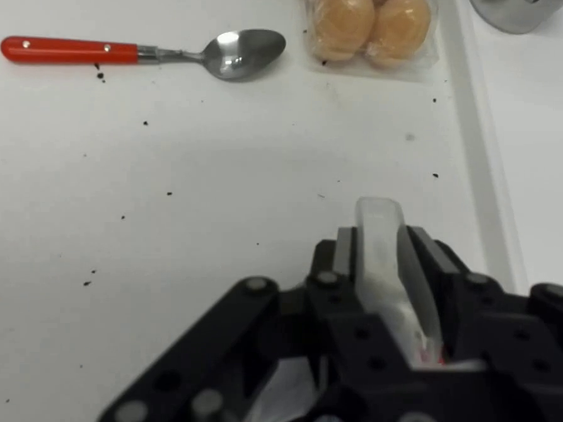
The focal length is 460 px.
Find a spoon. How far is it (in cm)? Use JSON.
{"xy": [237, 54], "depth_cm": 34.4}
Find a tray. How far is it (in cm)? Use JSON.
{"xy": [97, 196], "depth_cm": 30.4}
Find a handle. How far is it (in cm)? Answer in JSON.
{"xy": [27, 50], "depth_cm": 30.2}
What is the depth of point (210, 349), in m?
0.10
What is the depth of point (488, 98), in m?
0.42
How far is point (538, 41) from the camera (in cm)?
46.7
